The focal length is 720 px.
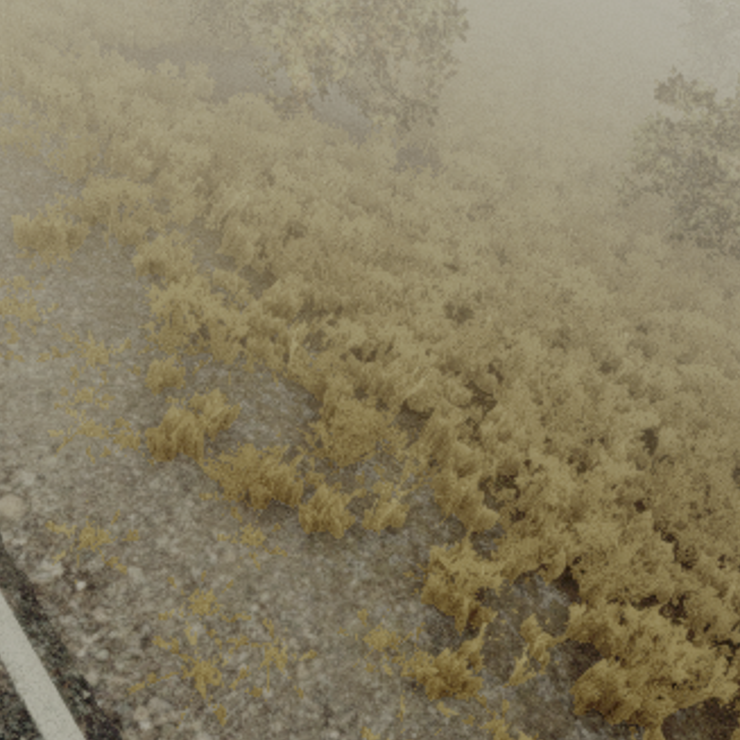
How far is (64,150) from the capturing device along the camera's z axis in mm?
8433

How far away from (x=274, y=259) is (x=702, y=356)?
599 cm

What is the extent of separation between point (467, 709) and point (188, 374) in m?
3.71

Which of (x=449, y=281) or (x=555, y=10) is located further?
(x=555, y=10)

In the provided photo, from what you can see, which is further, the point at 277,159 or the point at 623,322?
the point at 277,159

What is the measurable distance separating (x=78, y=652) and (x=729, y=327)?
10140 millimetres

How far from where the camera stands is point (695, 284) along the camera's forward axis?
36.6 ft

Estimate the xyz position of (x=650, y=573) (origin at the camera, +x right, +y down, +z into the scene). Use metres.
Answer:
(2.66, 1.90, 6.69)

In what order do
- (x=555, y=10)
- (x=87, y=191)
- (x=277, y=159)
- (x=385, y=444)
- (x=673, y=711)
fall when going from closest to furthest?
(x=673, y=711) → (x=385, y=444) → (x=87, y=191) → (x=277, y=159) → (x=555, y=10)

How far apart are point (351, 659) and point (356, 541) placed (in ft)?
3.26

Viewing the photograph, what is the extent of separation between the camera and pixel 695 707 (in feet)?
18.8

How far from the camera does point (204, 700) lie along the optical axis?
4.67 metres

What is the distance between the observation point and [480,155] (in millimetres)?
13092

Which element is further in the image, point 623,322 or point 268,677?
point 623,322

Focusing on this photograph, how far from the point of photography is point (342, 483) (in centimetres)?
633

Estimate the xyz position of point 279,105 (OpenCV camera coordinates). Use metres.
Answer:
(-1.59, -4.85, 13.14)

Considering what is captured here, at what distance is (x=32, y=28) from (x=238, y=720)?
11549 millimetres

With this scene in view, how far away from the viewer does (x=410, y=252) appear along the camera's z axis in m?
9.22

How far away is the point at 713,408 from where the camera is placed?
8589 mm

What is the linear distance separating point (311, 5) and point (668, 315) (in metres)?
7.61

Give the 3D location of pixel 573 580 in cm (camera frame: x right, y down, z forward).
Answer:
(184, 186, 642)

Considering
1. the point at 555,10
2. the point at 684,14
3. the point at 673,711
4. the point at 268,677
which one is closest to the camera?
the point at 268,677

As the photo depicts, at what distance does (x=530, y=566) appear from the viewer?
5.84 metres
